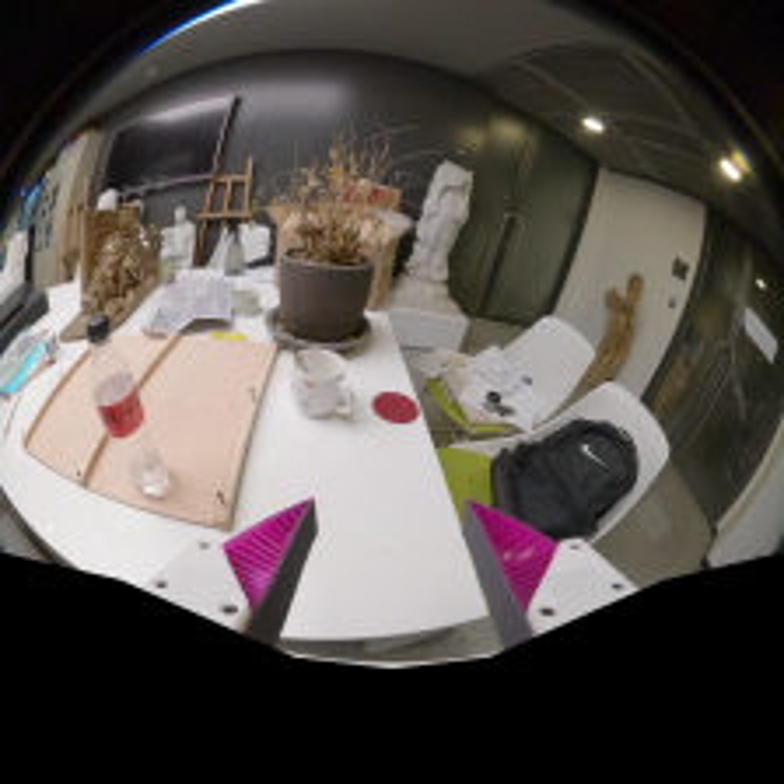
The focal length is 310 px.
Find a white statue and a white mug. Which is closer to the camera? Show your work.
White statue: at (446, 211), depth ≈ 200.2 cm
White mug: at (320, 386), depth ≈ 46.1 cm
Compare the depths: 46.1 < 200.2
Closer: white mug
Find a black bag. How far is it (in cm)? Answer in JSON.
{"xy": [558, 484], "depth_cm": 71.0}
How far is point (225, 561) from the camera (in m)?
0.08
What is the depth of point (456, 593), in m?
0.31
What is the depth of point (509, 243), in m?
2.94
